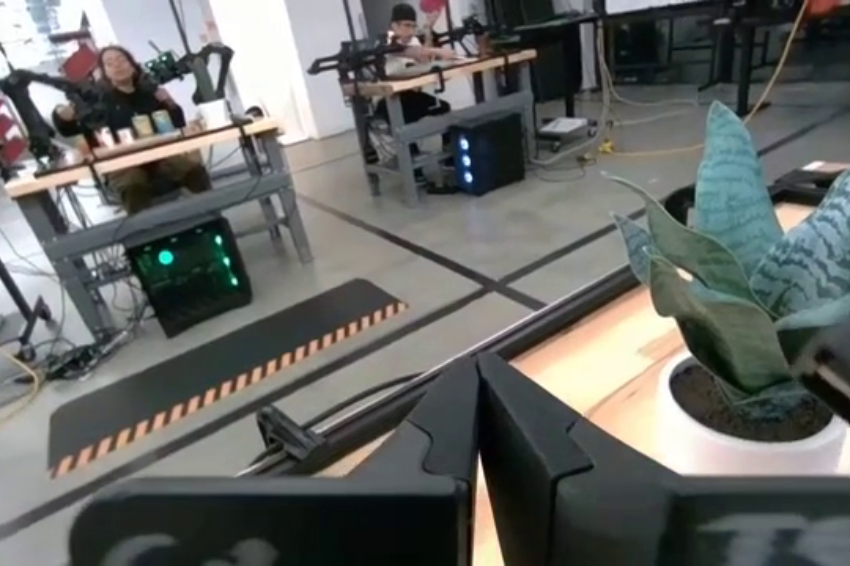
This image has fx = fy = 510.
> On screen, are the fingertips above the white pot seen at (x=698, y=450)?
yes
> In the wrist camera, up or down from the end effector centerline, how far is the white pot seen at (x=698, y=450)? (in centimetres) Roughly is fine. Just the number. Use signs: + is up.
-13
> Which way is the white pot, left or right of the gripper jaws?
right
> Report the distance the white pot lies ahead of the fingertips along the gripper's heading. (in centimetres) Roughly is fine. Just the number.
14
